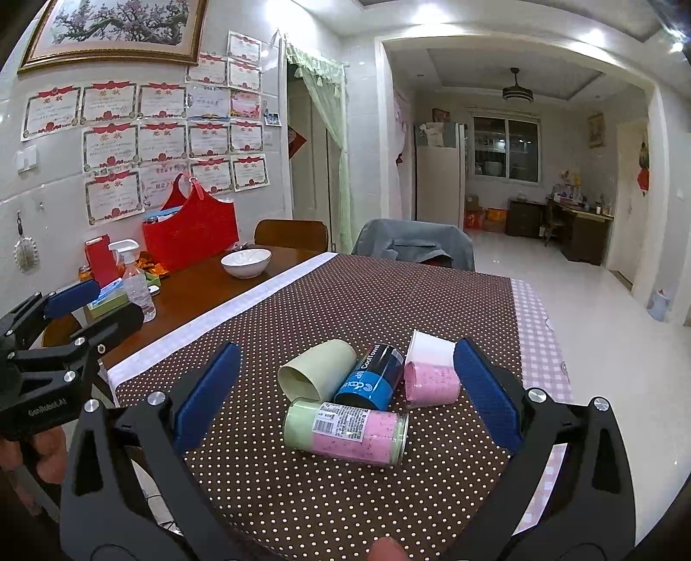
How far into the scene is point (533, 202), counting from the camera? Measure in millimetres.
3733 mm
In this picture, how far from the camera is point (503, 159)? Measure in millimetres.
3904 mm
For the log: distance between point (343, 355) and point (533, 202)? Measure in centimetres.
486.5 cm
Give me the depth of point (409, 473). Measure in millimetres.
227 mm
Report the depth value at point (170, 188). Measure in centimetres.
97.9 cm
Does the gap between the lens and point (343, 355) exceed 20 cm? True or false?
True
